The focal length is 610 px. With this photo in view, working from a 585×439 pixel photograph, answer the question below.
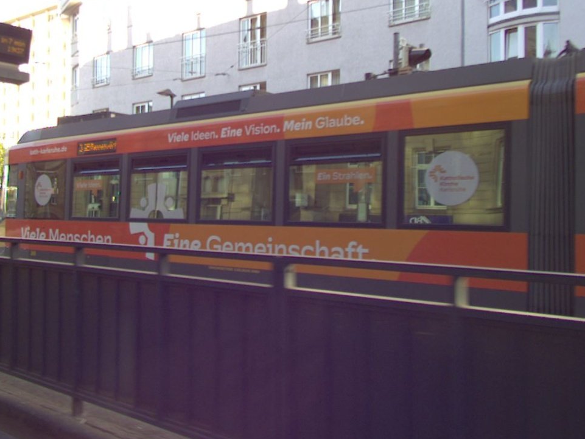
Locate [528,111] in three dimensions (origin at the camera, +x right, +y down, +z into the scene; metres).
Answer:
(2.65, -1.20, 7.29)

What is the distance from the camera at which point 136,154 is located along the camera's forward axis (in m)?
10.9

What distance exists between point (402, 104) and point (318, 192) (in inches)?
66.2

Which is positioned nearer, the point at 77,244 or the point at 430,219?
the point at 430,219

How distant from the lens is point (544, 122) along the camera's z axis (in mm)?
7269

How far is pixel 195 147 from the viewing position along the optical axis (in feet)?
33.2

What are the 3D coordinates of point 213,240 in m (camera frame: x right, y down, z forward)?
(-1.30, 0.33, 9.87)

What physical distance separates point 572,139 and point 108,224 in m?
7.89

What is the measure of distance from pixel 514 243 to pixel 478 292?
0.70 metres

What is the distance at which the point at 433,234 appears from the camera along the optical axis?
7859 mm

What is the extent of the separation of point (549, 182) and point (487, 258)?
1079 millimetres

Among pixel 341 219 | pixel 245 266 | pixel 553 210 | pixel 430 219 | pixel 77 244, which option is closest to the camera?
pixel 553 210

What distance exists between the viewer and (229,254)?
31.7 ft

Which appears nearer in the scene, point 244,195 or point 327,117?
point 327,117

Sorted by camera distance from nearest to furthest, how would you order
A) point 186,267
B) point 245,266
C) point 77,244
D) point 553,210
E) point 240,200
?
point 553,210 < point 245,266 < point 186,267 < point 240,200 < point 77,244

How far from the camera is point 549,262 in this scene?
7278 mm

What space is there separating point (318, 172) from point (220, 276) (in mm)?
2365

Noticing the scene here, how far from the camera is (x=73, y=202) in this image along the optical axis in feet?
39.0

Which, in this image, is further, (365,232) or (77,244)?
(77,244)

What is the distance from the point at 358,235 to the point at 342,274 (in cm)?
60

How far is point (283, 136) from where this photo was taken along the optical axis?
9.10m

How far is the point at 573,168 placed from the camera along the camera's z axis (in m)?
7.10

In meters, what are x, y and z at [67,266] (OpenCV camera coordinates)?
(-4.62, 0.95, 12.04)
